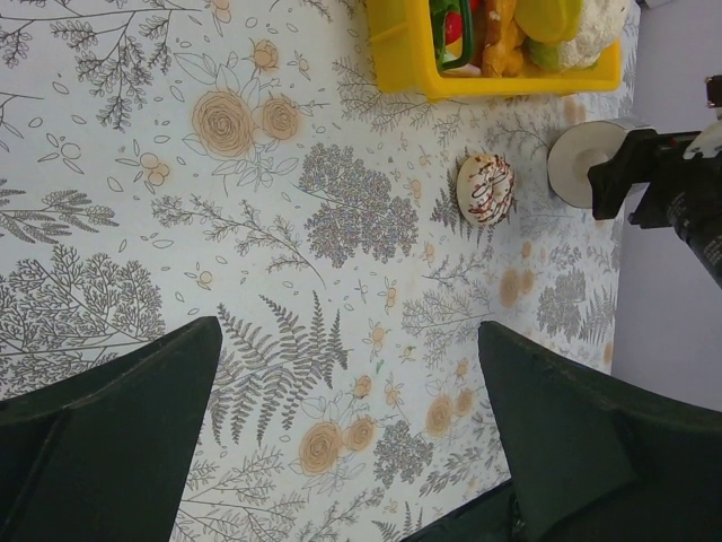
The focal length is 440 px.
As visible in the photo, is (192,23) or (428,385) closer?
(192,23)

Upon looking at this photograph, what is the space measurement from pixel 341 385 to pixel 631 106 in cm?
72.0

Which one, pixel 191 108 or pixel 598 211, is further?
pixel 598 211

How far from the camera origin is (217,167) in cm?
26.4

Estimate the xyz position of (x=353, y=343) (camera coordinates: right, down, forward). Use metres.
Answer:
(0.001, 0.054, 0.348)

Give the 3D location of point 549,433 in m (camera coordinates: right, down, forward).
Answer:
(0.043, 0.034, 0.095)

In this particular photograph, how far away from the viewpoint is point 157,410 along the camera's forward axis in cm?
10.3

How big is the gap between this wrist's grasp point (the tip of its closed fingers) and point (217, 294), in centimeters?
14.5

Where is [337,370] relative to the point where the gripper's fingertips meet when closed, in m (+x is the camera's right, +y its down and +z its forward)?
(-0.010, 0.055, 0.190)

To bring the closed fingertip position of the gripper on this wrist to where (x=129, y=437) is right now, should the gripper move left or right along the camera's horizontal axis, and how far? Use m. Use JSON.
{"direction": "left", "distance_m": 0.045}

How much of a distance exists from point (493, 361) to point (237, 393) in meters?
0.196

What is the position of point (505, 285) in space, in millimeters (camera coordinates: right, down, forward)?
(173, 11, 498)

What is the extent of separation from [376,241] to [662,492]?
30.1cm

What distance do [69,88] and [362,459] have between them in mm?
320

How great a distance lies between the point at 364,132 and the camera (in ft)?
1.117

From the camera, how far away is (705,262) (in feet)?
1.178

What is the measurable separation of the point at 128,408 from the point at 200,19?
0.790 ft

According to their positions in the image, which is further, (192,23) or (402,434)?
(402,434)

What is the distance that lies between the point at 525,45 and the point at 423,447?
16.27 inches

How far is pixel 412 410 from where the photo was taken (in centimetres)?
40.3

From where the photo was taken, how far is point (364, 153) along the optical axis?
342 millimetres

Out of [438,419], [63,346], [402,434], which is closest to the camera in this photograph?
[63,346]

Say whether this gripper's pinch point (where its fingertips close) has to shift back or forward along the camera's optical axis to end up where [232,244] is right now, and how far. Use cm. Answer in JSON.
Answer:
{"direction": "forward", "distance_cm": 12.5}

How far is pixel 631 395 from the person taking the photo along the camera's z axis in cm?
8.2

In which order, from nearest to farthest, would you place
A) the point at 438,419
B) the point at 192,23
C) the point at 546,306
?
1. the point at 192,23
2. the point at 438,419
3. the point at 546,306

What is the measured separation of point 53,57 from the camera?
0.207 meters

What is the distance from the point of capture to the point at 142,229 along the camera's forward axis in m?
0.239
